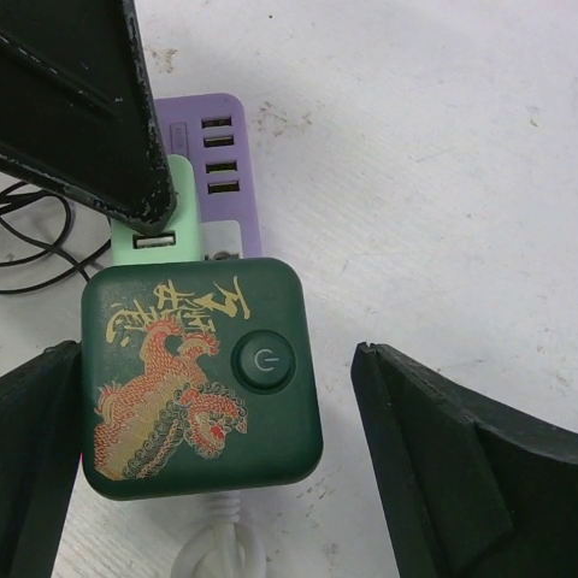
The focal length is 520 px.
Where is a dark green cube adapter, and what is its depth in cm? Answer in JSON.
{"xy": [198, 358], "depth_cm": 12.4}
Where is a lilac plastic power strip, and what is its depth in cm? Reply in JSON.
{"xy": [201, 119], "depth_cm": 22.0}
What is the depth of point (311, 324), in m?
0.221
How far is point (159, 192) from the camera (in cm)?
15.0
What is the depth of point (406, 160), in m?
0.246
